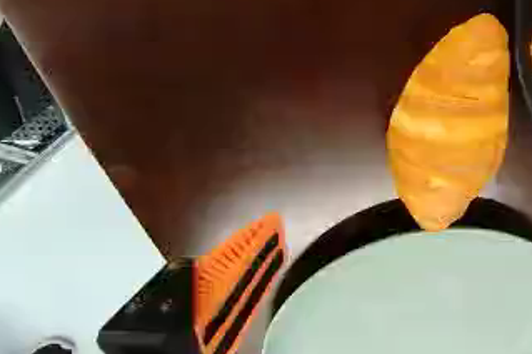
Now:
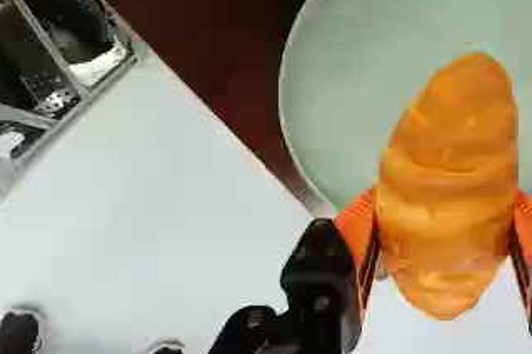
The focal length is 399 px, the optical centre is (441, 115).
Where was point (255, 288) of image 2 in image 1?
hidden
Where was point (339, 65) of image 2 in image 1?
[329, 306]
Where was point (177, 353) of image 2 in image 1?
[67, 352]
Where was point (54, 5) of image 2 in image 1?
hidden
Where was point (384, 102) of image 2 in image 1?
[357, 331]
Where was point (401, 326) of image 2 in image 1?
out of view
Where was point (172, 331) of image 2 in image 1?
[69, 330]
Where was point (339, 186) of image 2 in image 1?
out of view
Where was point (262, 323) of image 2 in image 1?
on the gripper
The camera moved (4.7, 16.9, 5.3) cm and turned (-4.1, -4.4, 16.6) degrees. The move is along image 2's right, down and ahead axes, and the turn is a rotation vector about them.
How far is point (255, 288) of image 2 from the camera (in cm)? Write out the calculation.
Same point in image 1: hidden, so can't triangulate
Depth by eye ≈ 135.7 cm
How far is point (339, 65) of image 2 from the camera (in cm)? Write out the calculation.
Same point in image 1: (329, 306)
Lens distortion: small
With the camera's turn undone = (329, 306) rotated by (4.1, 4.4, -16.6) degrees = (416, 289)
Parallax in y = 289 − 65 = 224 px
Pixels from centre = 289 − 115 = 174 px
Depth = (focal length × move down − pixels from centre × move ahead) ÷ parallax = (399 × 16.9 − 174 × 5.3) ÷ 224 = (6743.1 − 922.2) ÷ 224 = 5820.9 ÷ 224 = 26.0 cm
